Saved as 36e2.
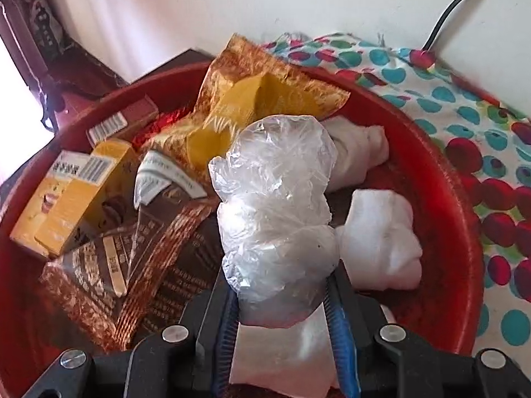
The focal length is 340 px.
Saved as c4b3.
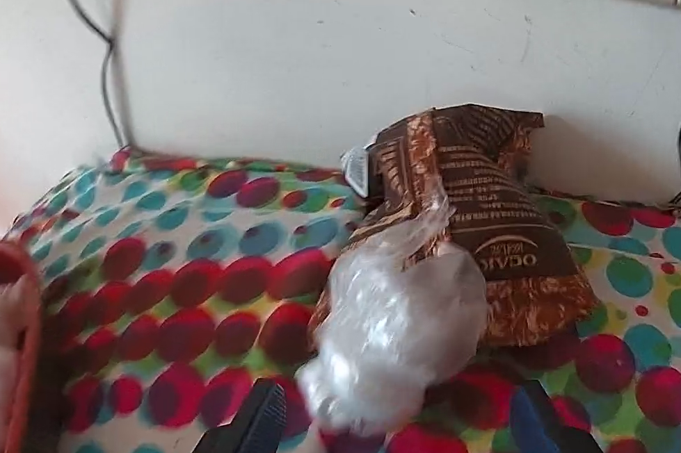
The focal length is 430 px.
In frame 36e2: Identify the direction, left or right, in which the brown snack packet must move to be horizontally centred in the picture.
right
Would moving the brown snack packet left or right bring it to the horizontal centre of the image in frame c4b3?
left
